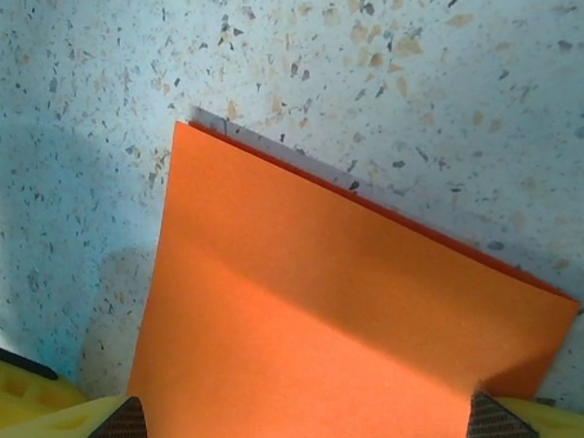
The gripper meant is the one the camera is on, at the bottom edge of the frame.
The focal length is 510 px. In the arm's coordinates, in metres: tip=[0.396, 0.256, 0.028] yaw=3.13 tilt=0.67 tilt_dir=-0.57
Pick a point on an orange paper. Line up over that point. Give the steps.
Orange paper: at (321, 335)
Where the gripper would land: (353, 389)
Gap right in the image ≈ -0.008 m
Gap up in the image ≈ 0.010 m
Image right, in the arm's axes = (cos(yaw), sin(yaw)) = (cos(3.13), sin(3.13)) = (-1.000, 0.012)
Image up, in the arm's axes = (-sin(yaw), cos(yaw)) = (-0.012, -1.000)
Move = gap right * image right + gap up * image up = -0.008 * (-1.000, 0.012) + 0.010 * (-0.012, -1.000) = (0.008, -0.010) m
Goal = tip + move = (0.396, 0.256) + (0.008, -0.010) = (0.404, 0.246) m
Length of the move = sqrt(0.008^2 + (-0.010)^2) = 0.013 m
Lined up before moving (within 0.02 m)? 0.013 < 0.02, so yes
